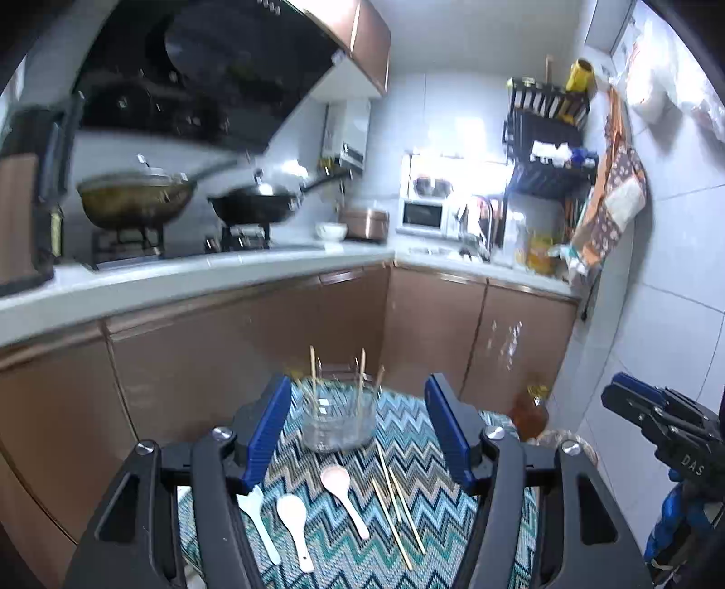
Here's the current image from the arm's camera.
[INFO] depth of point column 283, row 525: 31.1 cm
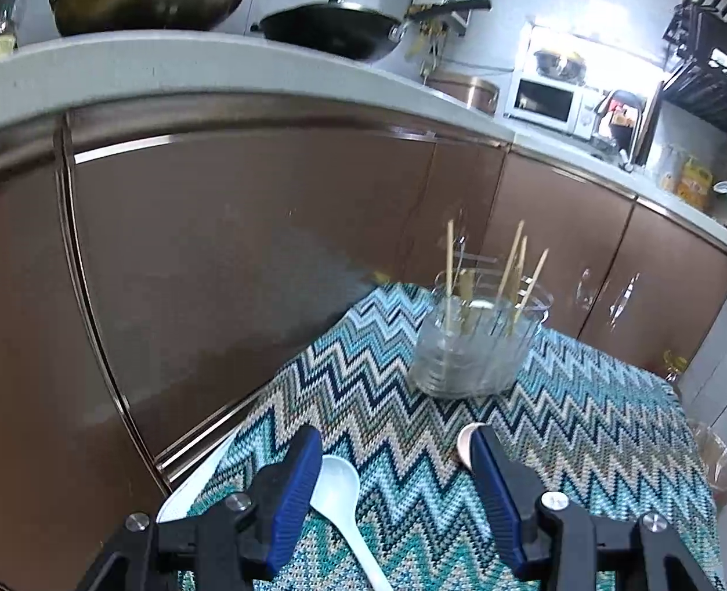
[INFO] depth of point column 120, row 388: 25.0 cm
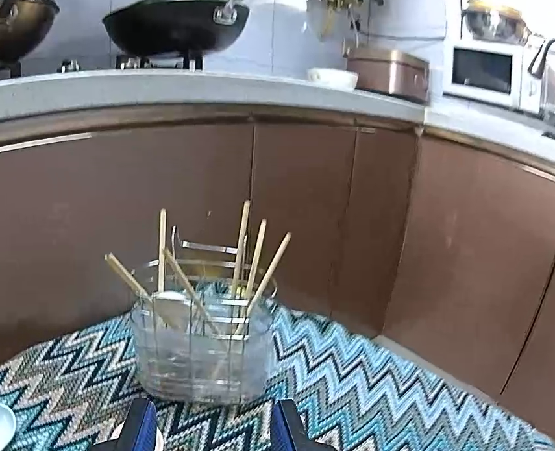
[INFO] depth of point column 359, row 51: 145.1 cm
